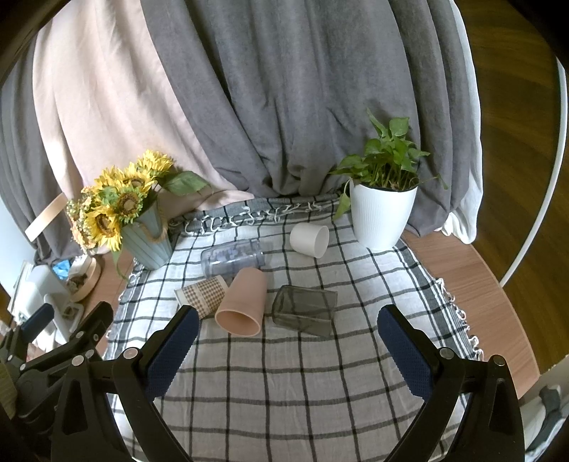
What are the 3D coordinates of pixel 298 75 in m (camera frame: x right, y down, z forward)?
(0.022, -0.316, 0.319)

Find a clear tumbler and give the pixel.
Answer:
[233,257]

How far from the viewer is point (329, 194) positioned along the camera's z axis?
22.32 inches

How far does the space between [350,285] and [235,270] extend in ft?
0.786

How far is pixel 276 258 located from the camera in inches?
18.55

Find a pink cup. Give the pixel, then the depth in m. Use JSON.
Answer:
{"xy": [244, 302], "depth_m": 0.315}

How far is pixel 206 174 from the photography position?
55.4cm

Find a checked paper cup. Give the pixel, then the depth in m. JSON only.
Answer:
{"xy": [201, 297], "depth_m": 0.347}

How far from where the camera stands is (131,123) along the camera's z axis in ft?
1.245

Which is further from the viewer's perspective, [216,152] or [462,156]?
[216,152]

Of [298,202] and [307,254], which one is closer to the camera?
[307,254]

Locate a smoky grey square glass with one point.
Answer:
[305, 309]

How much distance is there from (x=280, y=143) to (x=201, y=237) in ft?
1.051

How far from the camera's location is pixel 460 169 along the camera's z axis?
1.118ft

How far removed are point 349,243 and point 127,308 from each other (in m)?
0.543

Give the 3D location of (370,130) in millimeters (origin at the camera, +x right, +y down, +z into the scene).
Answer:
(195, -265, 437)

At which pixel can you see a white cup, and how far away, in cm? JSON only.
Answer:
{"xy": [310, 239], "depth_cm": 42.2}

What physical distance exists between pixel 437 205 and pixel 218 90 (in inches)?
21.12

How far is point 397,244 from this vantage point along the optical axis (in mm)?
450

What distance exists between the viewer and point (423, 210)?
44.7cm

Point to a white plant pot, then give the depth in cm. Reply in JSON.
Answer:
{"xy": [382, 217], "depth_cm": 38.4}

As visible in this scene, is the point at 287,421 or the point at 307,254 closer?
the point at 287,421

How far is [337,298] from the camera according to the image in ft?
1.236
